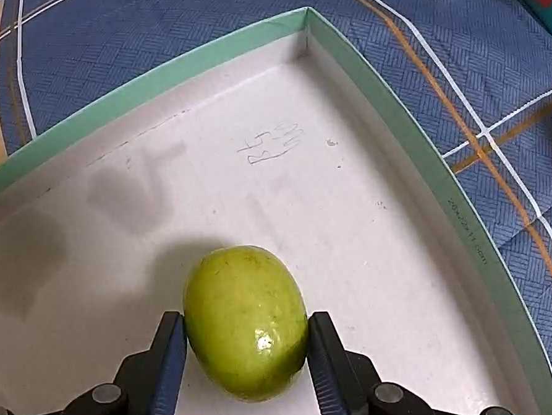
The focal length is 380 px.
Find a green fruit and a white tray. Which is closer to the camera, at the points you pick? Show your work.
Green fruit: at (242, 301), depth ≈ 10.4 cm
White tray: at (269, 135), depth ≈ 16.2 cm
Compare the depths: 10.4 < 16.2
Closer: green fruit
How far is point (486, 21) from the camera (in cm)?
16.6
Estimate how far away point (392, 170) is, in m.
0.148
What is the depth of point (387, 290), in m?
0.137
